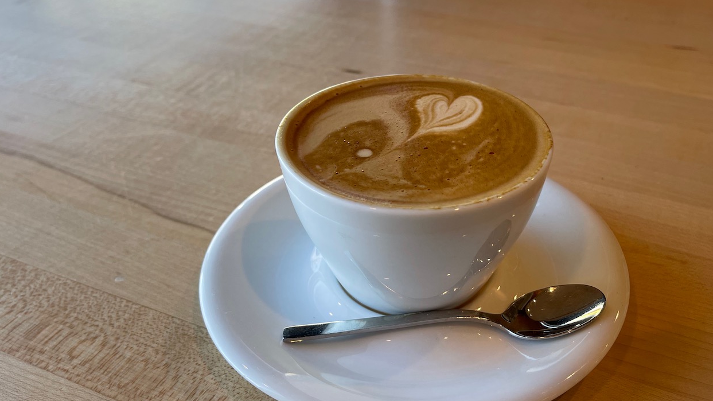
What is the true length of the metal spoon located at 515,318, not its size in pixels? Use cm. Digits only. 11.3
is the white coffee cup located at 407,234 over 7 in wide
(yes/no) no
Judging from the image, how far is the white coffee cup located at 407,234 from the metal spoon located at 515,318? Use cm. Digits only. 5.4
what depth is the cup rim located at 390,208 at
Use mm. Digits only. 296
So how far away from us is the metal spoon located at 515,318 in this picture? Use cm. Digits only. 32.4
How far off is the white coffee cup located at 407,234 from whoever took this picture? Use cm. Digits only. 30.1
